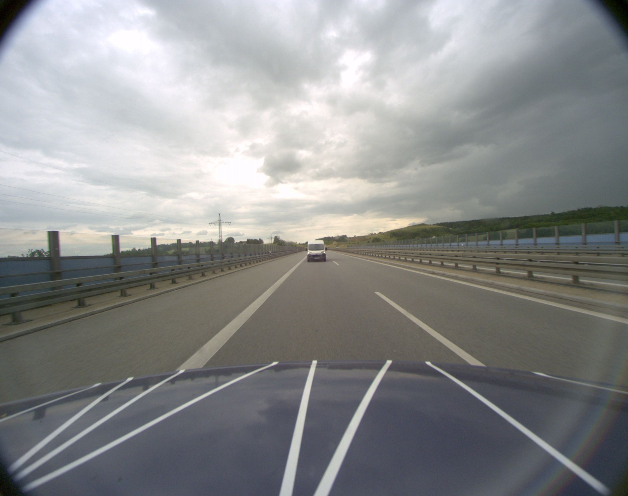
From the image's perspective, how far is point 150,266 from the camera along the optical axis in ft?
33.2

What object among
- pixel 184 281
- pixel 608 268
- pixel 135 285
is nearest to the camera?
pixel 608 268

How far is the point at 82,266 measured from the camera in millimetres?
7395

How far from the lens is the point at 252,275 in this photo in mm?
14123

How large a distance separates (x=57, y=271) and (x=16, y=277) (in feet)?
2.72

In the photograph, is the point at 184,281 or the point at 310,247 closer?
the point at 184,281

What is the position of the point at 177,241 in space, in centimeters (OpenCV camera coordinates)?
(-776, -48, 1246)

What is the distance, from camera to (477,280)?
8846 mm

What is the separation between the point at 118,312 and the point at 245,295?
11.7 feet

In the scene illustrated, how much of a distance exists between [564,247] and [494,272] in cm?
1753

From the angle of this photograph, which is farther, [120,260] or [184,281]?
[184,281]

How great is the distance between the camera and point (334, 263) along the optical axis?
21.3m

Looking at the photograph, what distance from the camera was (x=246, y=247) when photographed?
80.2 feet

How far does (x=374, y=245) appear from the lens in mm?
79270

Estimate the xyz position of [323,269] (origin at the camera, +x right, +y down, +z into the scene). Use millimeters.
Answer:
(594, 1410, 16361)

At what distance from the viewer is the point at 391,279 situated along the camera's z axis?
10.6 metres

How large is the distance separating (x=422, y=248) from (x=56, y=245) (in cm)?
4664

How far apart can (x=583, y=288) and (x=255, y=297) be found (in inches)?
385

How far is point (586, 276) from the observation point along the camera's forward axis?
19.0 ft

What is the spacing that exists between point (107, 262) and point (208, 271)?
492 cm

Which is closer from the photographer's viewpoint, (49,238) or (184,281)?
(49,238)

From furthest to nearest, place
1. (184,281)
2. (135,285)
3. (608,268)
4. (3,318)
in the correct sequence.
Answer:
(184,281) → (135,285) → (608,268) → (3,318)

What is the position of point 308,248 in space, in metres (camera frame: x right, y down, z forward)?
(-0.77, -0.22, 24.54)
